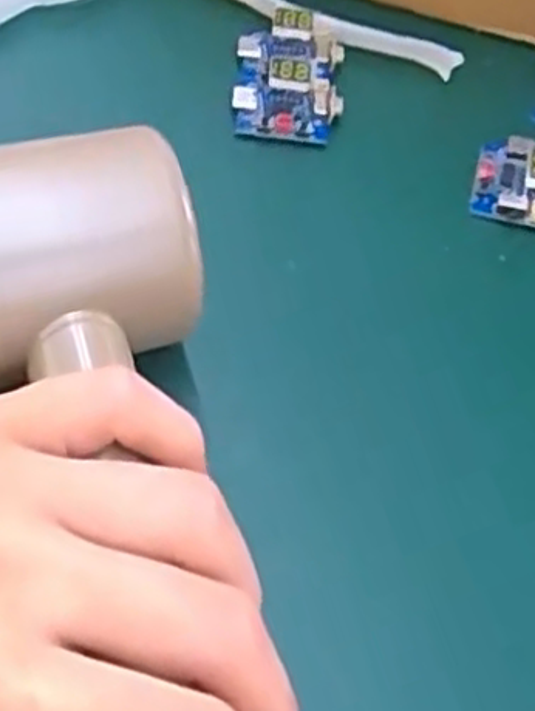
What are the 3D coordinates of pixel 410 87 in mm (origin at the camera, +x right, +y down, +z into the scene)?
(47, -89, 322)

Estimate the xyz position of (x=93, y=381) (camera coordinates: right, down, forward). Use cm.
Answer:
(-3.6, 0.5, 20.6)

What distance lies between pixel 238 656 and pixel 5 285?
0.097 m

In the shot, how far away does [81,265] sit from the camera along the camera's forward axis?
0.232 metres

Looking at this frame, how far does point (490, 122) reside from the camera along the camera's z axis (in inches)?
12.59

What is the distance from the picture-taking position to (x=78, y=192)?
0.229m

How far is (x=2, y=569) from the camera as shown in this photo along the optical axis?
183mm

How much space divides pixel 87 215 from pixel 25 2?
0.118 meters

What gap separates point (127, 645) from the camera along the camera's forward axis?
0.609ft

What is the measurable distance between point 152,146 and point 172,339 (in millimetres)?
48

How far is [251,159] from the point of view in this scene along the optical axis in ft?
0.988

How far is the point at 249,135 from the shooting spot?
0.300 m

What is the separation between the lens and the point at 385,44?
31.6cm

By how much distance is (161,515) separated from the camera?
0.197 m

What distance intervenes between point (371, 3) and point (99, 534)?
0.214 m

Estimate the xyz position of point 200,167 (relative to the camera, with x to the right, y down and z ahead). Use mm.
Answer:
(-21, -58, 300)
